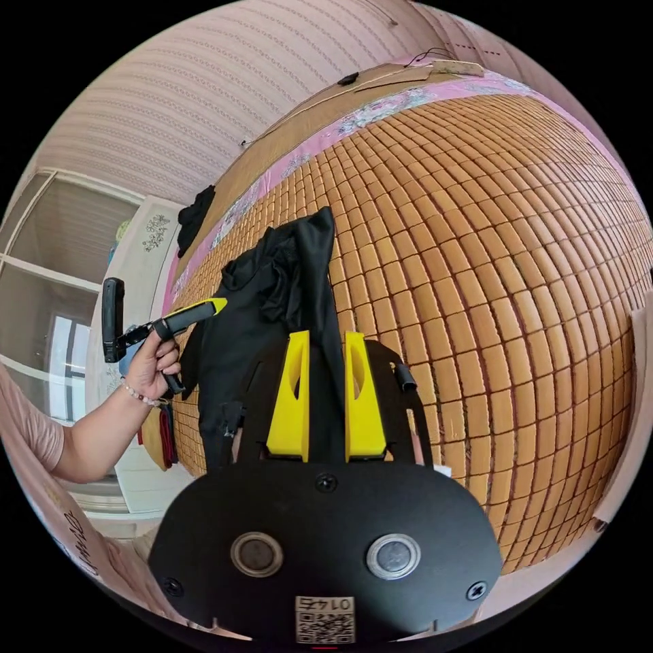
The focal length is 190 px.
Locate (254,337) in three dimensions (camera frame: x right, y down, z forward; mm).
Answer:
(-121, 6, 308)

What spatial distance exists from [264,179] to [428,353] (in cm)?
64.2

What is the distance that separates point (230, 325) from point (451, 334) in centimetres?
36.9

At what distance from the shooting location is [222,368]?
0.35m

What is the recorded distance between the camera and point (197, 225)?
902 mm

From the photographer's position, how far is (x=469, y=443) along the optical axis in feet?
0.39

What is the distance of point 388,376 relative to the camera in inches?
3.29

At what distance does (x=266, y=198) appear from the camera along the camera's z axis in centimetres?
40.3

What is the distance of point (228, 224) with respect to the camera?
545 mm

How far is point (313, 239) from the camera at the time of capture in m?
0.25

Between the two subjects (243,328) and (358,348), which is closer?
(358,348)

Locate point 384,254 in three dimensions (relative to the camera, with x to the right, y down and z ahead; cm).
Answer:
(6.4, -8.8, 19.8)

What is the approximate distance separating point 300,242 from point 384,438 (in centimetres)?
26.6

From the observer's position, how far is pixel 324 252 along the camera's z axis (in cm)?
23.4

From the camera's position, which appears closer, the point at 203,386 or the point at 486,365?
the point at 486,365

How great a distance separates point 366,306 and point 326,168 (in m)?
0.31

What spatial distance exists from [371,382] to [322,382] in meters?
0.14

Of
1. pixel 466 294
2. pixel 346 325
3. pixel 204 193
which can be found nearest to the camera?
pixel 466 294

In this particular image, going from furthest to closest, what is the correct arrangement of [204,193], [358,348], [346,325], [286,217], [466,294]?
1. [204,193]
2. [286,217]
3. [346,325]
4. [466,294]
5. [358,348]

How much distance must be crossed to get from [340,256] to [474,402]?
8.49 inches

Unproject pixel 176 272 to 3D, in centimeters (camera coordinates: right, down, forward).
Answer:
(-95.6, -38.5, 96.5)

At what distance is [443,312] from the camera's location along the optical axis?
153mm

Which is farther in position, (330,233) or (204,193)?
(204,193)
